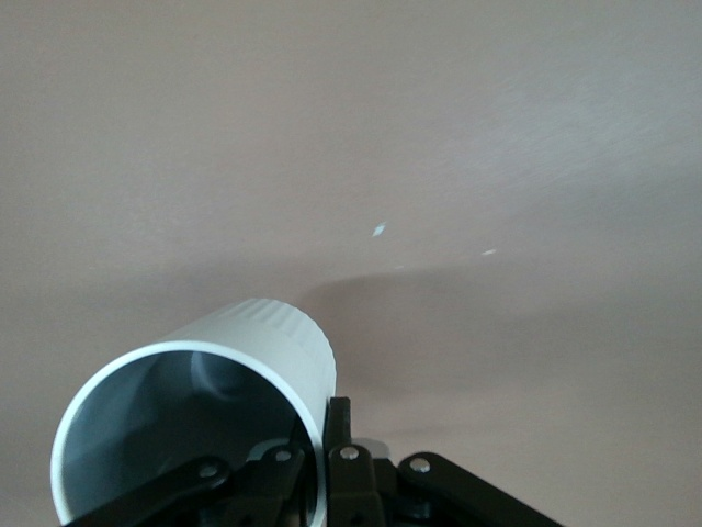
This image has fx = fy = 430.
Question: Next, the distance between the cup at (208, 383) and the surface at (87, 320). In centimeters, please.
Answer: About 13.8cm.

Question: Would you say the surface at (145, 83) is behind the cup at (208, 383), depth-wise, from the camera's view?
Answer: yes

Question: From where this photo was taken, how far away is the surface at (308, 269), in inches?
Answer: Its depth is about 10.8in.

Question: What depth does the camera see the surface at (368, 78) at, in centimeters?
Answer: Roughly 25.7cm from the viewpoint.

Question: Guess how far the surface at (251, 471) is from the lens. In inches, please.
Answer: 4.6in or so.

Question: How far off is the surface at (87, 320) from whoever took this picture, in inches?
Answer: Somewhere near 11.4in.

